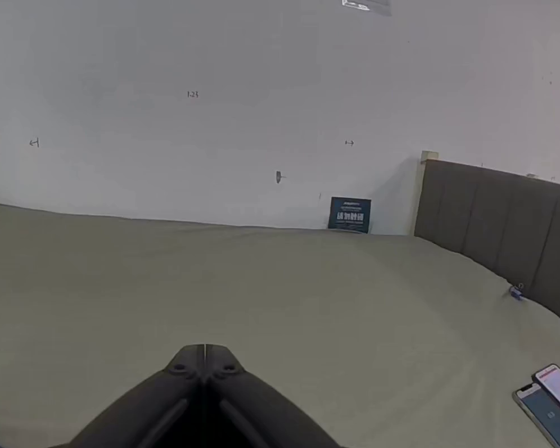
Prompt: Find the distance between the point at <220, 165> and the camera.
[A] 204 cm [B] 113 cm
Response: [B] 113 cm

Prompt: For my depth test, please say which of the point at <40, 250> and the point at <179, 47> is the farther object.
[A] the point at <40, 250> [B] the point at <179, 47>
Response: [B] the point at <179, 47>

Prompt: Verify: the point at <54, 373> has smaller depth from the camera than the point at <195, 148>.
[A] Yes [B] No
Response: [A] Yes

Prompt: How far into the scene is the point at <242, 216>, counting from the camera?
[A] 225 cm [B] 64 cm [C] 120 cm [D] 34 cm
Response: [C] 120 cm

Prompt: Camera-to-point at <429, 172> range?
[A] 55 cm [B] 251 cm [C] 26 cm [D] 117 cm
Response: [D] 117 cm

